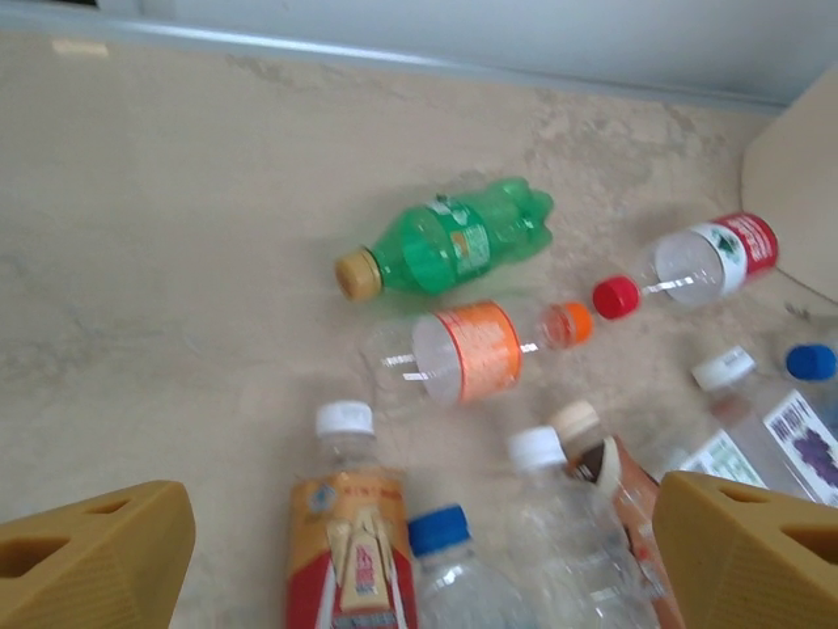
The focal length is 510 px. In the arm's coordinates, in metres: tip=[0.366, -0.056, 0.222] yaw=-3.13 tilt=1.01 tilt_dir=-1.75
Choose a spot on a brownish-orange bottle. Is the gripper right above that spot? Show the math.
Brownish-orange bottle: at (351, 537)
Where the gripper would land: (314, 560)
Error right in the picture ~ 0.015 m
Error up in the picture ~ 0.010 m
Picture right, in the arm's axes = (cos(yaw), sin(yaw)) = (cos(-3.13), sin(-3.13)) = (-1.000, -0.012)
Picture up, in the arm's axes = (-sin(yaw), cos(yaw)) = (0.012, -1.000)
Move = error right * picture right + error up * picture up = 0.015 * (-1.000, -0.012) + 0.010 * (0.012, -1.000) = (-0.015, -0.010) m
New position = tip + move = (0.366, -0.056) + (-0.015, -0.010) = (0.351, -0.066) m
Distance to move = sqrt((-0.015)**2 + (-0.010)**2) = 0.018 m
Lined up (within 0.02 m)? 0.018 < 0.02, so yes
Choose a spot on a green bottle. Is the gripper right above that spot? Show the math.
Green bottle: at (451, 243)
Where the gripper would land: (314, 560)
Error right in the picture ~ 0.065 m
Error up in the picture ~ 0.179 m
Picture right, in the arm's axes = (cos(yaw), sin(yaw)) = (cos(-3.13), sin(-3.13)) = (-1.000, -0.012)
Picture up, in the arm's axes = (-sin(yaw), cos(yaw)) = (0.012, -1.000)
Move = error right * picture right + error up * picture up = 0.065 * (-1.000, -0.012) + 0.179 * (0.012, -1.000) = (-0.063, -0.180) m
New position = tip + move = (0.366, -0.056) + (-0.063, -0.180) = (0.303, -0.236) m
Distance to move = sqrt((-0.063)**2 + (-0.180)**2) = 0.191 m
Lined up (within 0.02 m)? 0.191 >= 0.02, so no
